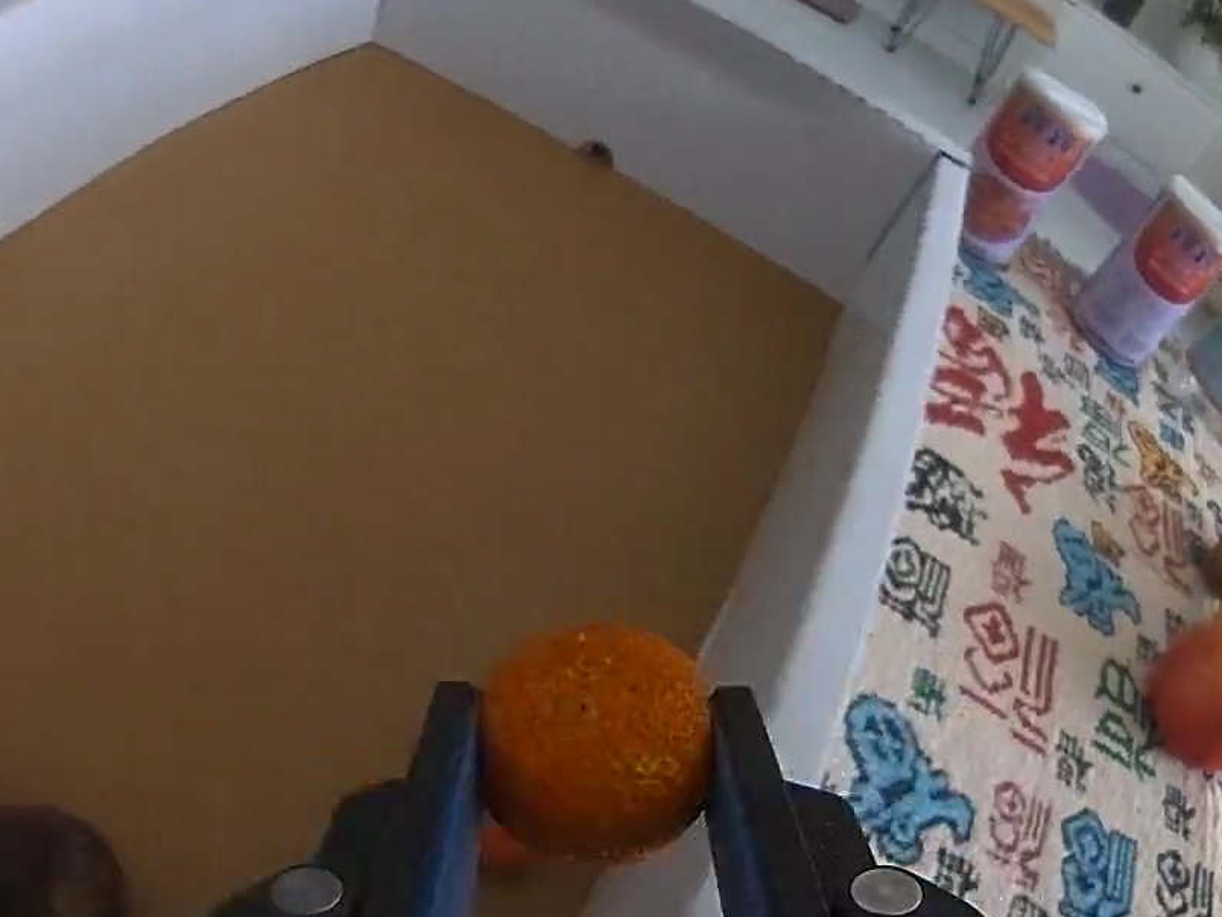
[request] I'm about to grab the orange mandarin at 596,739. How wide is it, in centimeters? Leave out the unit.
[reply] 2.8
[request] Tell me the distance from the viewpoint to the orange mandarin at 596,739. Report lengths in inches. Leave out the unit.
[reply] 4.3
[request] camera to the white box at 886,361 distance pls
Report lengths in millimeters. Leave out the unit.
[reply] 264
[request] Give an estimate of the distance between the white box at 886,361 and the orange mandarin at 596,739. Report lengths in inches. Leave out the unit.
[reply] 7.4
